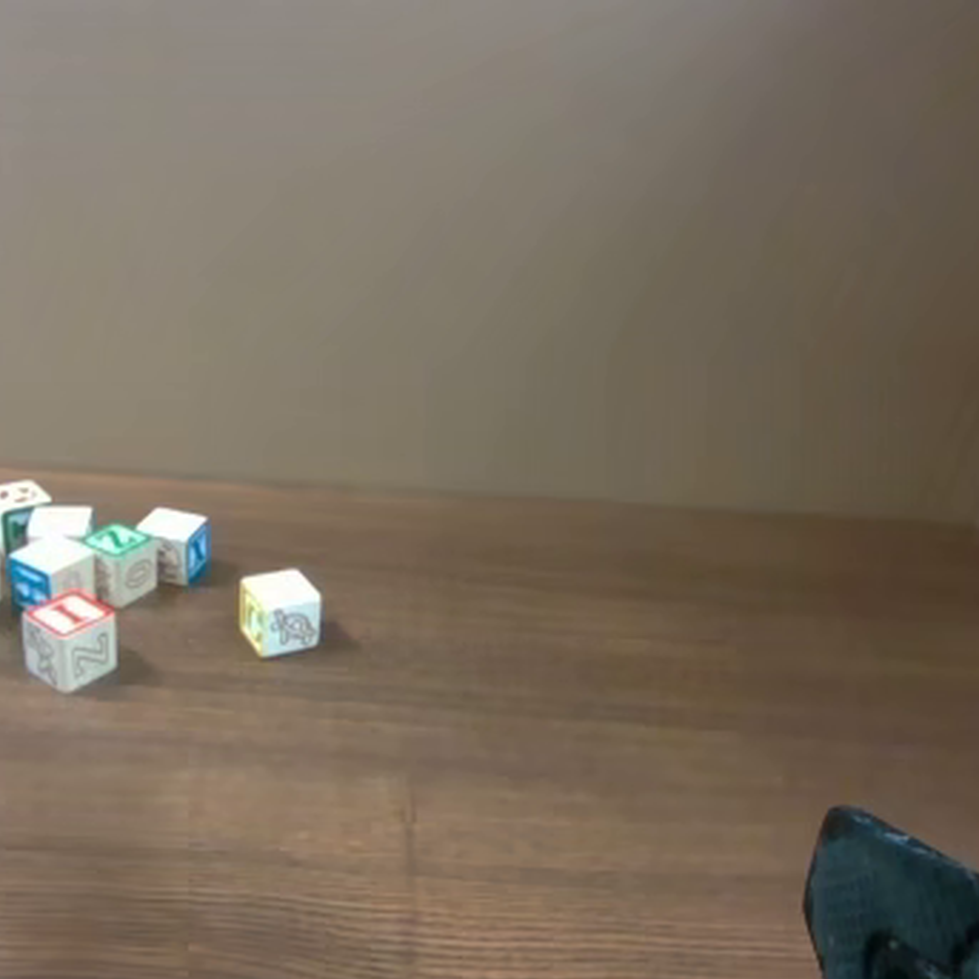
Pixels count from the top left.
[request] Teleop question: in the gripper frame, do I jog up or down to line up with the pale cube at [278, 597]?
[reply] down
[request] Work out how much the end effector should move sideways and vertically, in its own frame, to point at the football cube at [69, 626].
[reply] 12.9 centimeters left, then 14.2 centimeters down
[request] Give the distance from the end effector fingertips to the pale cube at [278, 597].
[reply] 34.7 centimeters
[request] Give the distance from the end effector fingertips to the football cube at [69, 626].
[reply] 33.5 centimeters
